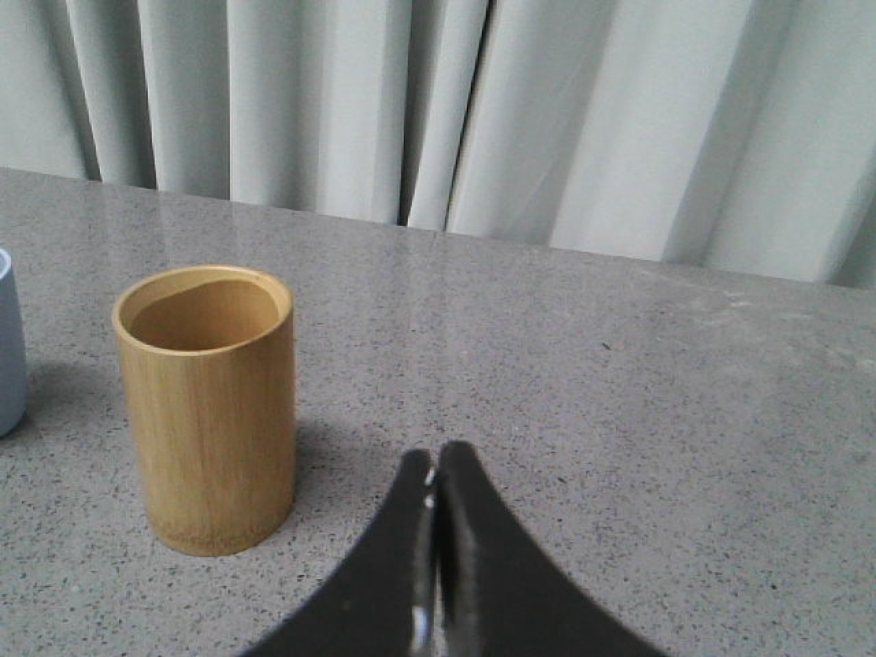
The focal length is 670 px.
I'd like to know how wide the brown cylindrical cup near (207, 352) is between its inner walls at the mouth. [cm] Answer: 7.7
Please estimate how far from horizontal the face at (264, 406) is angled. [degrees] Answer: 90
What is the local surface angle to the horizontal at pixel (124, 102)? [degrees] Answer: 90
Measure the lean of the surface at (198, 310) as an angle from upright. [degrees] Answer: 8
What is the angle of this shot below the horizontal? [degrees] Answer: 32
